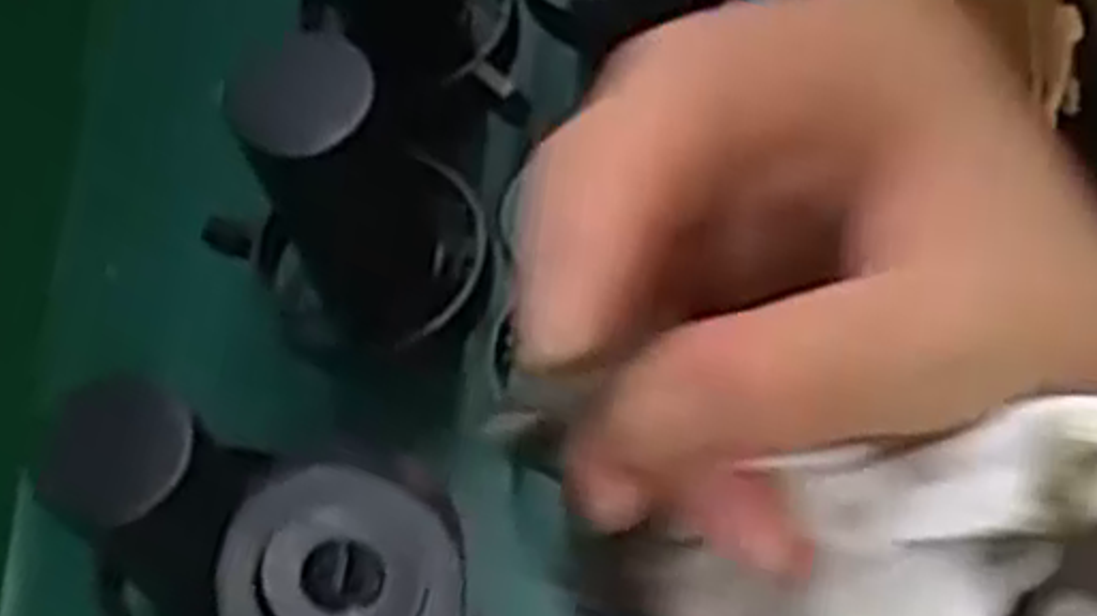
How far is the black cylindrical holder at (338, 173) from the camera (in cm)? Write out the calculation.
Endpoints: (277, 39), (440, 333)
Physical size ≈ 13.0 cm
Size in the image = sqrt((440 - 277)^2 + (333 - 39)^2) = 336 px
Focal length ≈ 1510 px
Distance from the camera = focal length * physical size / size in the image = 1510 * 13.0 / 336 = 58.4 cm
